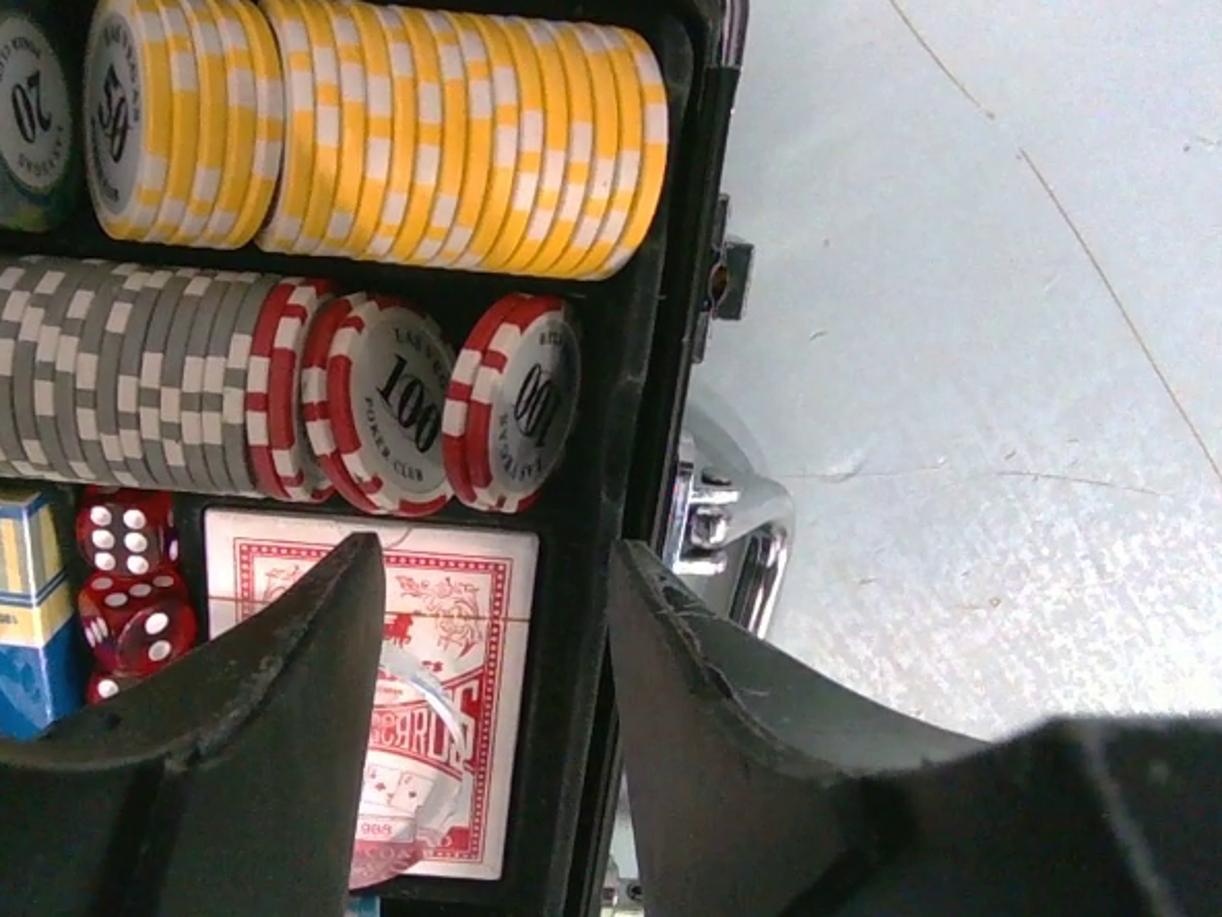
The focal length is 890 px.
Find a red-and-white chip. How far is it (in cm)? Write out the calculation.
Pixel: (389, 364)
Endpoints: (387, 513), (391, 298)
Apparent size = √((391 − 387)² + (513 − 298)²) = 215 px
Physical size ≈ 3.8 cm
Distance = focal length × physical size ÷ apparent size = 890 × 3.8 ÷ 215 = 15.7 cm
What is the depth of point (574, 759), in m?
0.170
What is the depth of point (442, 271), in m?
0.158
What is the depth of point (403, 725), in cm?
18.5
